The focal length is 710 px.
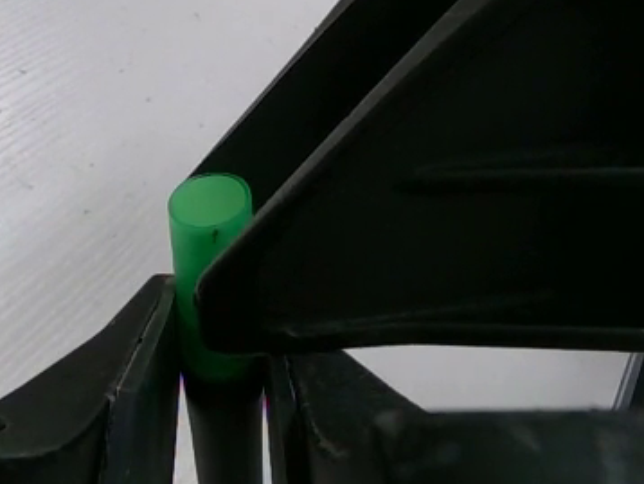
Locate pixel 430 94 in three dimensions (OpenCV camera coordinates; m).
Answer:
(0.014, -0.020, 0.095)

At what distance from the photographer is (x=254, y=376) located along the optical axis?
9.1 centimetres

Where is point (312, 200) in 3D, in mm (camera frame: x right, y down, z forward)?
(-2, -6, 99)

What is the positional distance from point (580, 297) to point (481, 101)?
3.1 centimetres

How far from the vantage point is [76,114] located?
0.935 feet

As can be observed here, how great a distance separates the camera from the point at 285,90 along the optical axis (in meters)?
0.140

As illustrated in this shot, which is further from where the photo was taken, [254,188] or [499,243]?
[254,188]

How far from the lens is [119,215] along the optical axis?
0.286m

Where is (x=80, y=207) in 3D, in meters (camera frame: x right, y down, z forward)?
(-0.097, -0.014, 0.275)

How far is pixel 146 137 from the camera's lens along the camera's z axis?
30.4cm

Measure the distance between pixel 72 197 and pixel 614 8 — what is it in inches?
8.96

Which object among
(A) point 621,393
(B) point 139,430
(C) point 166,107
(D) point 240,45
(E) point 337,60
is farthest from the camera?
(A) point 621,393

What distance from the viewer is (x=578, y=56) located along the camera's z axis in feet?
0.310

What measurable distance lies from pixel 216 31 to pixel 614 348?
0.290m

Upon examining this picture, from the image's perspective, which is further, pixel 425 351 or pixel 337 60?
pixel 425 351

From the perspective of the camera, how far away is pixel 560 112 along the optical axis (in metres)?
0.097

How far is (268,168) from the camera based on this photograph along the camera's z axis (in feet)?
0.465

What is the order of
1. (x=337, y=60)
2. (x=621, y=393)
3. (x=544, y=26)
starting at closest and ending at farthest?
(x=544, y=26)
(x=337, y=60)
(x=621, y=393)

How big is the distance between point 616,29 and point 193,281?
0.072 meters

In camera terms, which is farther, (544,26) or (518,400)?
(518,400)

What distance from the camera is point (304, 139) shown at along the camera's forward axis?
0.464 ft

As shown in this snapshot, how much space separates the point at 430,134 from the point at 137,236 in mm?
213

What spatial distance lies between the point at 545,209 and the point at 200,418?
0.063m
